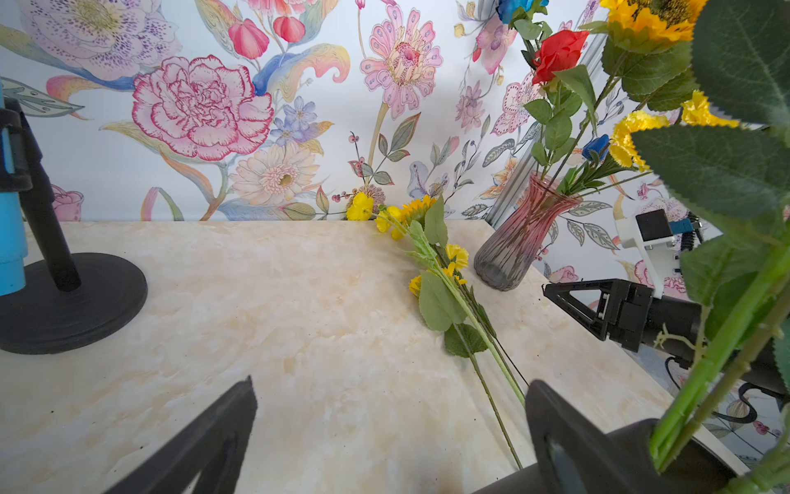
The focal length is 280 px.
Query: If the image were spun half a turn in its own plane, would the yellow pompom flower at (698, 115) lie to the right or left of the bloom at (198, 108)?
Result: Left
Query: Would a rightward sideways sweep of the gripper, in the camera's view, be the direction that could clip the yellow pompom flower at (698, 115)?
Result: Yes
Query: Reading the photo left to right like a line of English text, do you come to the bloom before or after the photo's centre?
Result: Before
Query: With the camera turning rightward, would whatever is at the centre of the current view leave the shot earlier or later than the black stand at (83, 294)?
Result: Later
